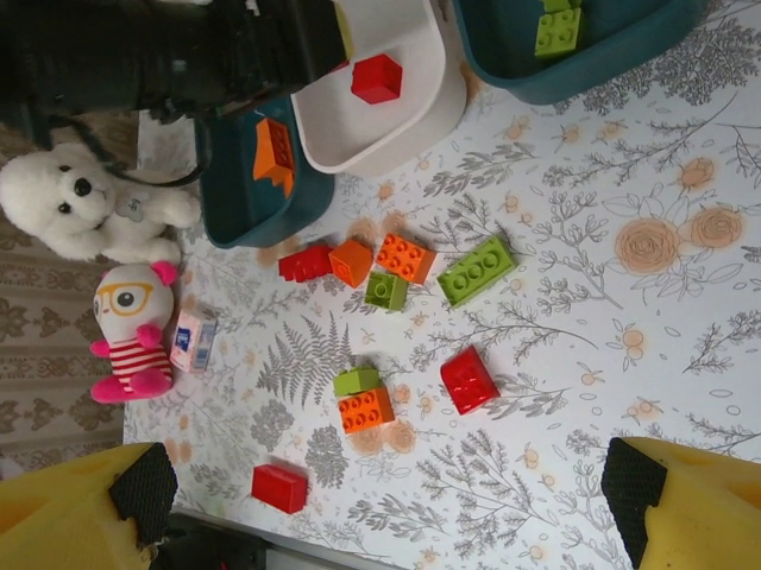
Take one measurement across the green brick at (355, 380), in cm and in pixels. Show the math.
Physical size ≈ 4.2 cm
Endpoints: (334, 386), (378, 375)
Size in the image = √((378 − 334)² + (386 − 375)²) = 45 px
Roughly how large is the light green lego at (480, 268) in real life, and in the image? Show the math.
Physical size ≈ 6.5 cm
Endpoints: (445, 295), (506, 249)
Size in the image = √((506 − 445)² + (295 − 249)²) = 76 px
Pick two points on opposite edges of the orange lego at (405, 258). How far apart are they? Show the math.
Physical size ≈ 3.1 cm
Endpoints: (398, 275), (412, 243)
Size in the image = √((412 − 398)² + (275 − 243)²) = 35 px
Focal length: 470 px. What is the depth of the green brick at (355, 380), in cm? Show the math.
Distance from the camera = focal length × physical size ÷ size in the image = 470 × 4.2 ÷ 45 = 43.9 cm
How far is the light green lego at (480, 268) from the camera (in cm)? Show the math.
Distance from the camera = focal length × physical size ÷ size in the image = 470 × 6.5 ÷ 76 = 40.2 cm
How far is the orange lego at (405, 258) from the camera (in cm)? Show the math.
Distance from the camera = focal length × physical size ÷ size in the image = 470 × 3.1 ÷ 35 = 41.6 cm
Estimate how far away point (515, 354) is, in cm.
36.9
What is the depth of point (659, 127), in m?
0.324
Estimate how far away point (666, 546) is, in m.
0.076
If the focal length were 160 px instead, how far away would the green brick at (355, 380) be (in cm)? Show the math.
Distance from the camera = focal length × physical size ÷ size in the image = 160 × 4.2 ÷ 45 = 14.9 cm
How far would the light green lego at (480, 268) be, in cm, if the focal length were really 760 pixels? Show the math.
Distance from the camera = focal length × physical size ÷ size in the image = 760 × 6.5 ÷ 76 = 65.0 cm
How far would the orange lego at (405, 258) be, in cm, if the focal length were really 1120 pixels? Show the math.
Distance from the camera = focal length × physical size ÷ size in the image = 1120 × 3.1 ÷ 35 = 99.2 cm
